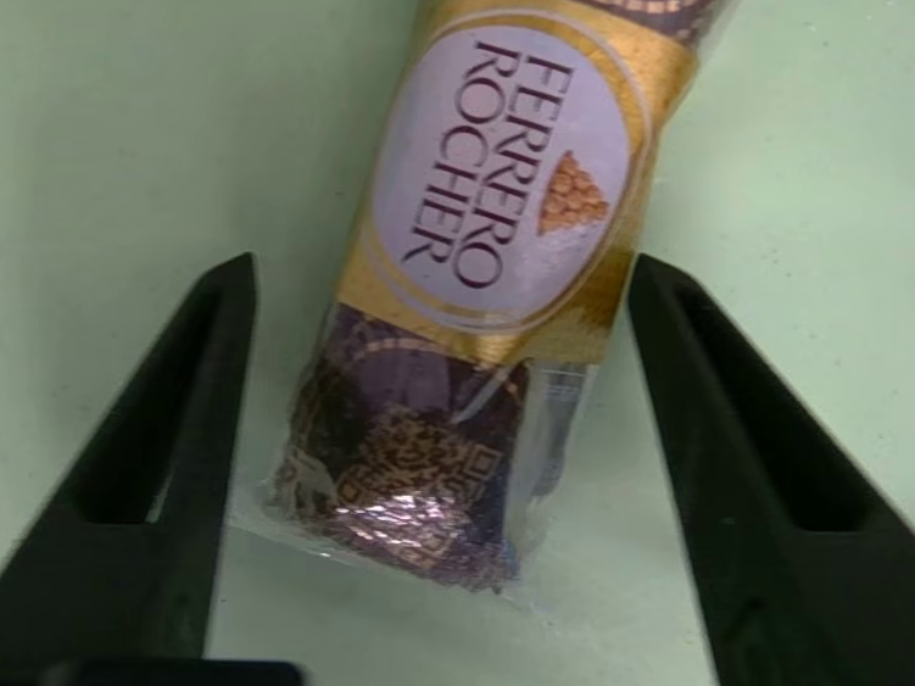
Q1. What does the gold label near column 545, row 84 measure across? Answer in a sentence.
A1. Width-wise, the gold label near column 545, row 84 comes in at 34mm.

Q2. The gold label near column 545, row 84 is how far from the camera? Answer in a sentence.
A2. The gold label near column 545, row 84 sits 91mm from the camera.

